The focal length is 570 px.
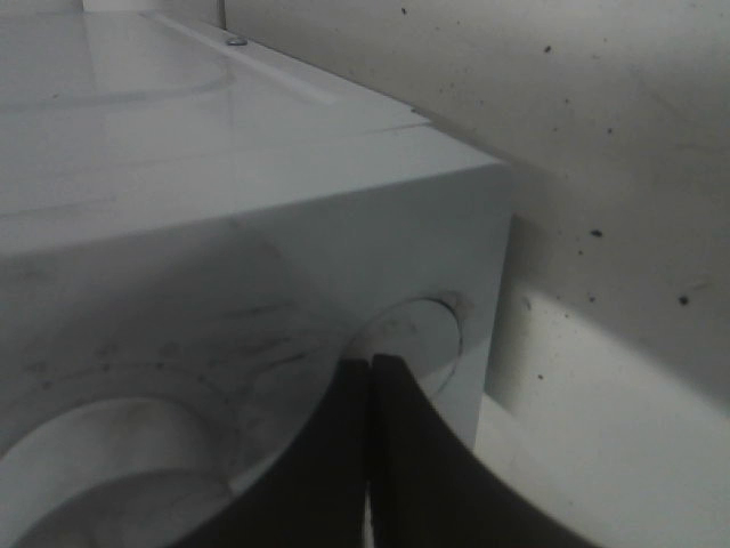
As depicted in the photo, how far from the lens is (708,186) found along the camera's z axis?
0.349 ft

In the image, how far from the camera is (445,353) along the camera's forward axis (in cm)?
13.7

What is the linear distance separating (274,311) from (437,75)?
0.097 meters

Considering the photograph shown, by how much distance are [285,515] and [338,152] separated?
0.252 ft

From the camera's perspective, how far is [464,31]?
155mm

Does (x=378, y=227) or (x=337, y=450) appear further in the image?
(x=378, y=227)

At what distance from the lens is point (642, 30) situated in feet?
0.365

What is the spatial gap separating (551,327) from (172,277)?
0.100 metres

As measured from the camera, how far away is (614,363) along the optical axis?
5.29 inches

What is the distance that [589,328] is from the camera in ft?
0.455

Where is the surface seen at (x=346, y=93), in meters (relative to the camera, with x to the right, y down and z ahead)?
(-0.006, -0.048, 0.171)

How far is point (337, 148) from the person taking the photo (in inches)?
4.88

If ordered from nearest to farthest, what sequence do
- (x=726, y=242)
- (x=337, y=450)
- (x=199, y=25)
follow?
(x=337, y=450), (x=726, y=242), (x=199, y=25)

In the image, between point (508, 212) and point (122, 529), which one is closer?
point (122, 529)

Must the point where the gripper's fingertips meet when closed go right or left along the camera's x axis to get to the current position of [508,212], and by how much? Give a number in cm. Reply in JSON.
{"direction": "right", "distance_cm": 3.2}

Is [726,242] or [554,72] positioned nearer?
[726,242]

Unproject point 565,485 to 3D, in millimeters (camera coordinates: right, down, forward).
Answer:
(55, 64, 158)

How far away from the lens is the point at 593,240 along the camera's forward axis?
0.132 metres

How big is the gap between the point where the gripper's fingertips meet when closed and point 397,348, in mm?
14

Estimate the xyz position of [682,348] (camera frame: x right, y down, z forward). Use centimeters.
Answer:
(6.5, 2.0, 11.8)

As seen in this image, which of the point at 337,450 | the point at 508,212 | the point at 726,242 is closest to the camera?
the point at 337,450

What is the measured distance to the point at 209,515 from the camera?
0.314 ft

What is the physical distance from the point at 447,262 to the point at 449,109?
6.1 centimetres

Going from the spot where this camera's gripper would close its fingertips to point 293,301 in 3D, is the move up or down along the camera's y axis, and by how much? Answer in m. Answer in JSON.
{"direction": "up", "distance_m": 0.022}

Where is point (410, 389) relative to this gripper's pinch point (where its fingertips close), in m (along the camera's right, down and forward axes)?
(0.008, -0.007, -0.020)

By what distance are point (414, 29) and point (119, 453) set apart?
5.57 inches

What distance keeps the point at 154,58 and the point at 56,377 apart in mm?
149
